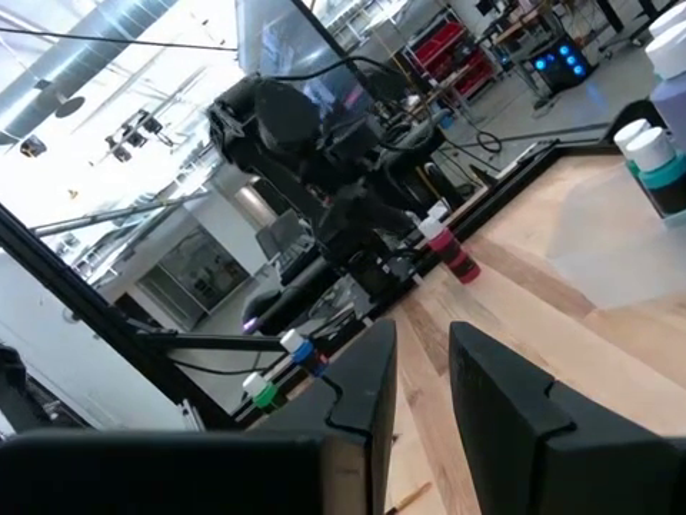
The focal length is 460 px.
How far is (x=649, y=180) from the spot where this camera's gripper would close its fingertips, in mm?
325

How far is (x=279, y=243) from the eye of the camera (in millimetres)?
3552

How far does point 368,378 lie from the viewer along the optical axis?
7.5 cm

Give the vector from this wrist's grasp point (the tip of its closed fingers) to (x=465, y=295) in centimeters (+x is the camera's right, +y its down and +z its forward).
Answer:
(14.0, 3.0, 48.5)

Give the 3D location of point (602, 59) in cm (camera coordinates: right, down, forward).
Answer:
(253.5, -193.7, 432.1)

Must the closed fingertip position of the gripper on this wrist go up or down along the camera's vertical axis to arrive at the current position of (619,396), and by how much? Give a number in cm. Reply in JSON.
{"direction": "down", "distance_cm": 7.5}

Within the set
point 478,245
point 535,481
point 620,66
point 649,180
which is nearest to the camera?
point 535,481

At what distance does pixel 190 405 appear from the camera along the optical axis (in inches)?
30.53

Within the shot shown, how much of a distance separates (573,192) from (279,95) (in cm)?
32.1

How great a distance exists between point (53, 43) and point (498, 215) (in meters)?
4.30

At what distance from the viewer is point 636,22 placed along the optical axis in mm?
4055

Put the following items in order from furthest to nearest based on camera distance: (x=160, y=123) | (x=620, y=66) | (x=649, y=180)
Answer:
1. (x=160, y=123)
2. (x=620, y=66)
3. (x=649, y=180)

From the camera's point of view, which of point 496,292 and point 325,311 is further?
point 325,311

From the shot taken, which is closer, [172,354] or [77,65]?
[172,354]

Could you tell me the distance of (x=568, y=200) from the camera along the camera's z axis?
43.4 cm

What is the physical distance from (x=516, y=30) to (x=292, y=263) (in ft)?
13.38

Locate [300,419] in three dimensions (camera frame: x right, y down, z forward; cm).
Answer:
(-0.6, 2.2, 6.2)

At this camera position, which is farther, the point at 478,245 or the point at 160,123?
the point at 160,123

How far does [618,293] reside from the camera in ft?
1.17

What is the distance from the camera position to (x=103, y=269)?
476.1cm

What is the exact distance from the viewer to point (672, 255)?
1.016 ft

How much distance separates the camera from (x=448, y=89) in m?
4.72

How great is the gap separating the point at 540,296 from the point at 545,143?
16.75 inches

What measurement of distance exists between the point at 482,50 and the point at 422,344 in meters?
4.75

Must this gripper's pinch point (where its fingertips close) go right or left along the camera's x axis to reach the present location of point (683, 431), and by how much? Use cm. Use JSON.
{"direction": "right", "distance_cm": 17.6}

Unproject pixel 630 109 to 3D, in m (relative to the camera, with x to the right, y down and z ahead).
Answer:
(0.377, -0.194, 0.575)

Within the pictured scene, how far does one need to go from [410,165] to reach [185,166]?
12.992ft
